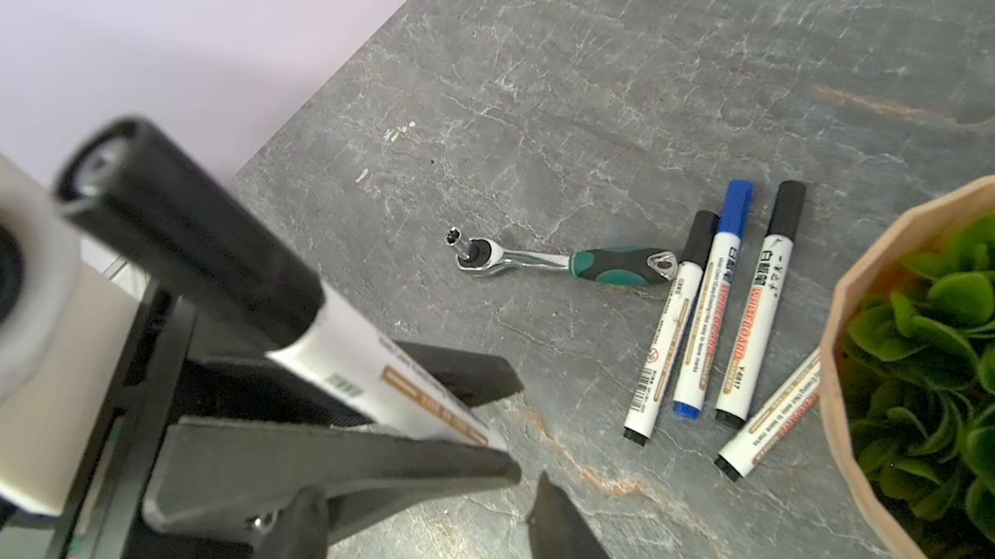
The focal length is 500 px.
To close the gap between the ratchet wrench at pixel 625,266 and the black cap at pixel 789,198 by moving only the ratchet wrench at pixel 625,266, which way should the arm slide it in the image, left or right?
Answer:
right
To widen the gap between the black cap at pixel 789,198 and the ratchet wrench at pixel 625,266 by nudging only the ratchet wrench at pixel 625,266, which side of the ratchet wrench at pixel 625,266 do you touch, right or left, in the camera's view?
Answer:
right
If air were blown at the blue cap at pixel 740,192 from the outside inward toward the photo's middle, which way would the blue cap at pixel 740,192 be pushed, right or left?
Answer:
left
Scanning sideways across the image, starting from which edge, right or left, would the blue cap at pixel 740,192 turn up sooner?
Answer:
right
